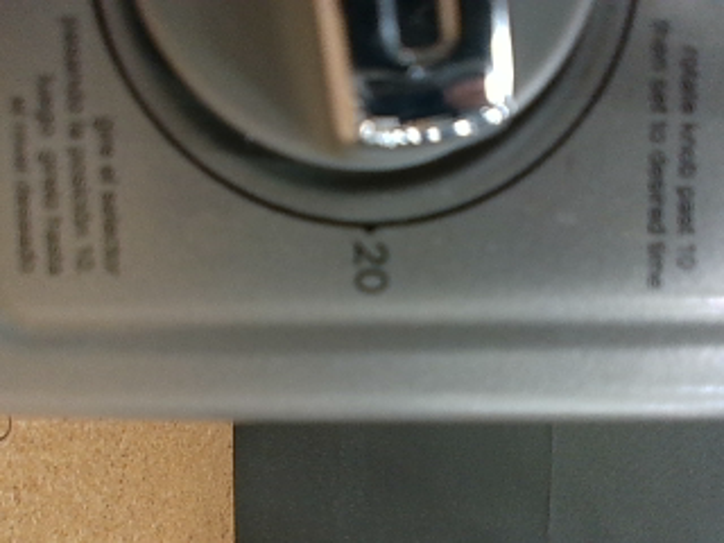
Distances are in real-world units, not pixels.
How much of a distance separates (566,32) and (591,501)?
40.3cm

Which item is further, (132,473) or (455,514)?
(455,514)

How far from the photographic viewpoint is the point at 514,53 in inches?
1.97

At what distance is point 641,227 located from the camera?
57 mm

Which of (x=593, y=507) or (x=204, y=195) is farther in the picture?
(x=593, y=507)

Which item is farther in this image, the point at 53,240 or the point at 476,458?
the point at 476,458

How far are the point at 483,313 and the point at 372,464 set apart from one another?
38.1 centimetres

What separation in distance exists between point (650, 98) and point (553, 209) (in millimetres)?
12

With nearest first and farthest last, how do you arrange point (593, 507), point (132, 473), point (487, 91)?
point (487, 91) < point (132, 473) < point (593, 507)

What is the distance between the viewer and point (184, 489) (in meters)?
0.34

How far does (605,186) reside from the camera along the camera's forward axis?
57 mm

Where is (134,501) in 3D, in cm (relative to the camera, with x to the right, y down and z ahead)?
(-9.8, 9.6, 28.7)

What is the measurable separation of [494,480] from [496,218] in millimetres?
383

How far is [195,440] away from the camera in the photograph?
36.1 centimetres

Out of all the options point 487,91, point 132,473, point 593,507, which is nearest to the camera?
point 487,91

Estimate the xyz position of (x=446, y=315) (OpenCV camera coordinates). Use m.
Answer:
(0.006, 0.004, 0.057)

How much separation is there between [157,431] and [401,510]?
6.89 inches

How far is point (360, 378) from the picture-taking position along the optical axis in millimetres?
57

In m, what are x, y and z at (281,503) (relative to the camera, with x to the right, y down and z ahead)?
(-0.056, 0.145, 0.430)

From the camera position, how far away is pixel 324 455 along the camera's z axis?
0.42m

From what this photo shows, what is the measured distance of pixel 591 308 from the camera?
5.7cm

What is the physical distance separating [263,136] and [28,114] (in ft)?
0.06

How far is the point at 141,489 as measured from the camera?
294mm
